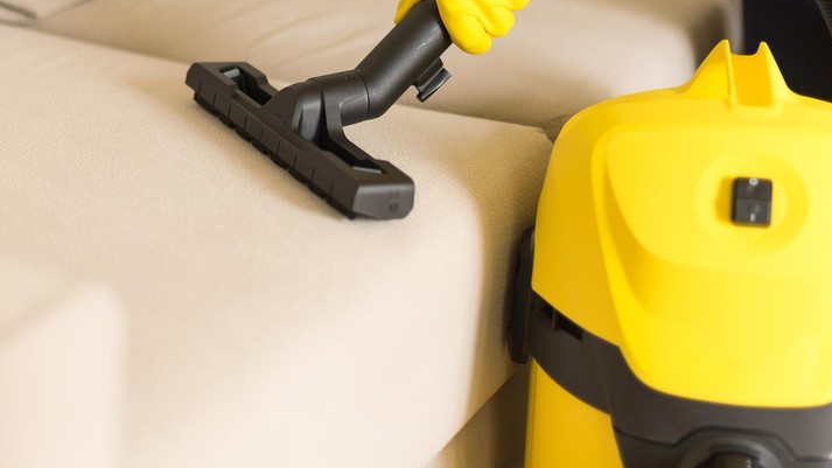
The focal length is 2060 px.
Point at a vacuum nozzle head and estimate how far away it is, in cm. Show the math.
Position in the image: (305, 134)
Opposite edges: (201, 62), (411, 208)
Apparent size = sqrt((411 - 201)^2 + (208 - 62)^2) = 256 px
Real size: about 21.7 cm
Depth = focal length * real size / apparent size = 2060 * 21.7 / 256 = 174.6 cm
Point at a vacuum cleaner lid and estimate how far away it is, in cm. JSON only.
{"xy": [742, 236], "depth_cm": 159.4}
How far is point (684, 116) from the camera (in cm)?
165.5
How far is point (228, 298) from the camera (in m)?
1.528
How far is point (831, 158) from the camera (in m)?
1.605
